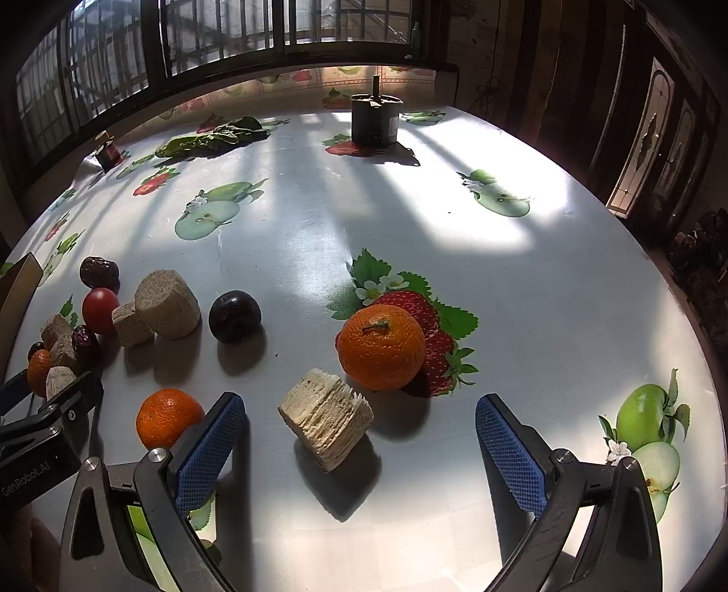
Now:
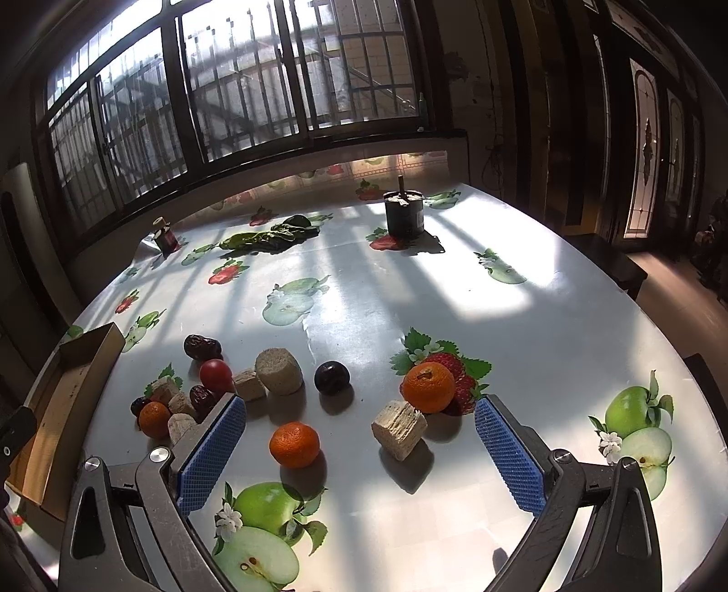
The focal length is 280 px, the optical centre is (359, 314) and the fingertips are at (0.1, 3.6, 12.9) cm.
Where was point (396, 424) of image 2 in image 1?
[315, 418]
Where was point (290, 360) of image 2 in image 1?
[178, 288]
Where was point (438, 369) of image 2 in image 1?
[399, 319]
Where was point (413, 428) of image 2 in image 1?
[348, 425]
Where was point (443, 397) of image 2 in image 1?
[404, 369]
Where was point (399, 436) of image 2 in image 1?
[320, 441]
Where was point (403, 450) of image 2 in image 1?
[327, 461]
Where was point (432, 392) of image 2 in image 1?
[386, 360]
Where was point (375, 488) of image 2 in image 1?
[287, 506]
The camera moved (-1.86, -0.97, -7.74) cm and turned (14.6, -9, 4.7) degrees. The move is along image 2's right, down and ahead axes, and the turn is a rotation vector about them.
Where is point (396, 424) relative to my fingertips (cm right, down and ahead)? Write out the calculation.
Match in image 1: (315, 418)
Lens distortion: small
Without the rotation = (315, 418) rotated by (-14.6, 9, -4.7) degrees = (369, 510)
Shift in y = 510 - 424 = 86 px
Pixels from centre = 510 - 314 = 196 px
Depth = (focal length * move down - pixels from centre * move ahead) / shift = (280 * (-0.97) - 196 * (-7.74)) / 86 = (-271.6 - (-1517.04)) / 86 = 1245.44 / 86 = 14.5 cm
Right of the camera ~ 2.0 cm
Down from the camera ~ 6.0 cm
Offset = (right, down, depth) - fingertips = (2.0, 6.0, 14.5) - (0.1, 3.6, 12.9) = (1.9, 2.4, 1.6) cm
Between the fingers? no
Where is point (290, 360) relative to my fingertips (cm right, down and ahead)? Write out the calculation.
Match in image 1: (178, 288)
Lens distortion: too large to triangulate
Depth ~ 20.5 cm
Right of the camera ~ -5.2 cm
Down from the camera ~ 3.5 cm
Offset = (right, down, depth) - fingertips = (-5.2, 3.5, 20.5) - (0.1, 3.6, 12.9) = (-5.3, -0.1, 7.6) cm
Between the fingers? no
